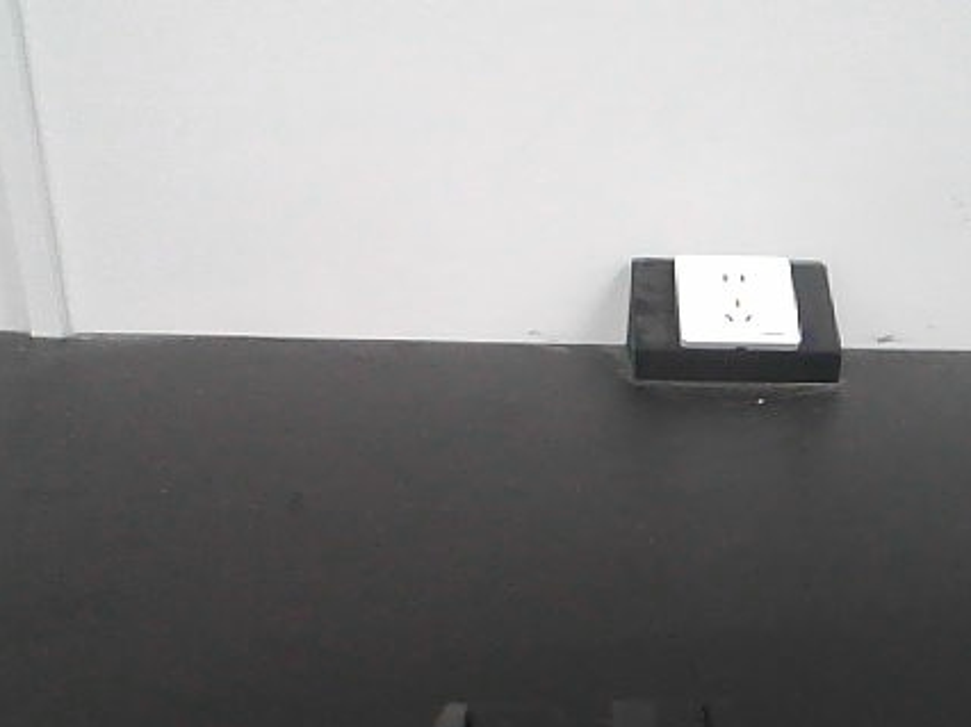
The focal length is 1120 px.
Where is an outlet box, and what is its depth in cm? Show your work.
Pixel: (737, 297)
Edges: (678, 303), (794, 303)
Size in pixels = 794 - 678 = 116 px
True size ≈ 8.4 cm
Depth = focal length · true size / size in pixels = 1120 · 8.4 / 116 = 81.1 cm
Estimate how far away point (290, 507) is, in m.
0.59
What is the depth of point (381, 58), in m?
0.79
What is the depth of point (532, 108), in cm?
80.3
